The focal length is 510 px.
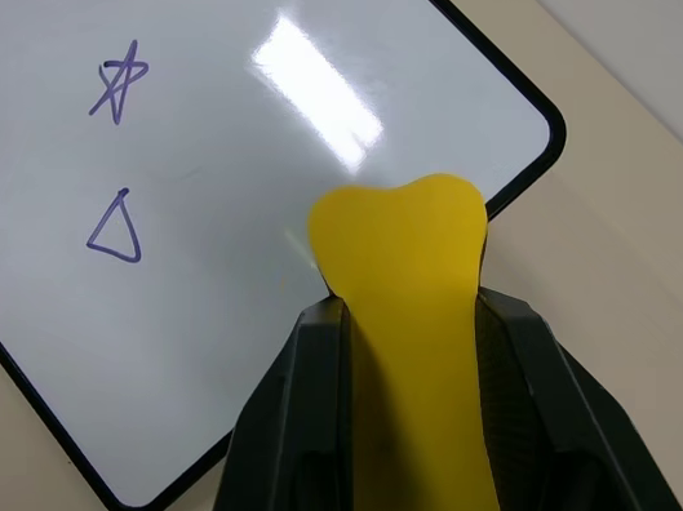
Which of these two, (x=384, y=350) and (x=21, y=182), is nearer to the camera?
(x=384, y=350)

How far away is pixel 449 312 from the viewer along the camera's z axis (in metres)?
0.094

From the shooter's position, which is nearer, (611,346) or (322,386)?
(322,386)

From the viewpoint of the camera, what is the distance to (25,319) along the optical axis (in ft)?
0.619

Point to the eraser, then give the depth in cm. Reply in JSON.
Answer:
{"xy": [407, 342], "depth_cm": 9.3}

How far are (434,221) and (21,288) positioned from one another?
0.164 m

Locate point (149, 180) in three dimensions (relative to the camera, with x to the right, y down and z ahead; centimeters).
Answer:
(-6.8, -2.7, 18.2)

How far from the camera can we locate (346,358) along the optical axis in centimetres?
7.9

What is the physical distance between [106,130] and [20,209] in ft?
0.145

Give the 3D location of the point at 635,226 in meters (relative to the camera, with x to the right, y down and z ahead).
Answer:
(0.132, -0.013, 0.223)

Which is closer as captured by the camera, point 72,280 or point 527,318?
point 527,318

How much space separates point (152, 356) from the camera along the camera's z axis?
179mm

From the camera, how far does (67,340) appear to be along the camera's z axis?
0.186 metres

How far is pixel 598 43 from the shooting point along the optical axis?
228 mm

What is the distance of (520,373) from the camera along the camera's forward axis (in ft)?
0.225

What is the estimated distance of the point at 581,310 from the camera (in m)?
0.218

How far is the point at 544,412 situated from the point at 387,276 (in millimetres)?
40

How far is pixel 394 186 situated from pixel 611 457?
0.342 feet
